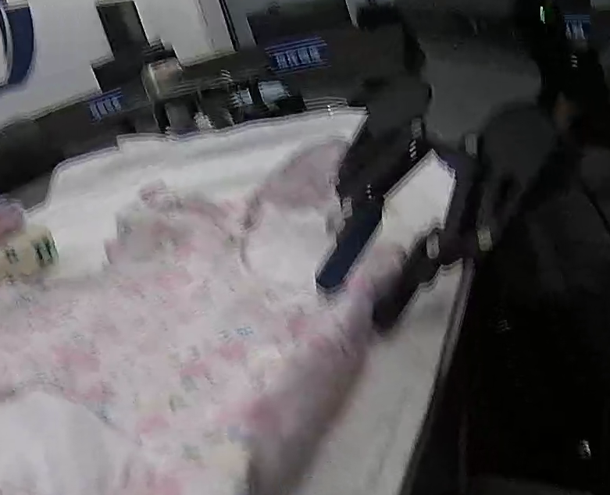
Pick the farther one: pixel <417, 417> or the garment seen at <151, 347>.
The garment seen at <151, 347>.
Tell me which of pixel <368, 489> and pixel <311, 350> sits nearer to the lens.
Pixel <368, 489>.
nearer the camera? pixel <155, 387> or pixel <137, 172>
Pixel <155, 387>.
Farther one, pixel <363, 483> or pixel <160, 254>?
Pixel <160, 254>.
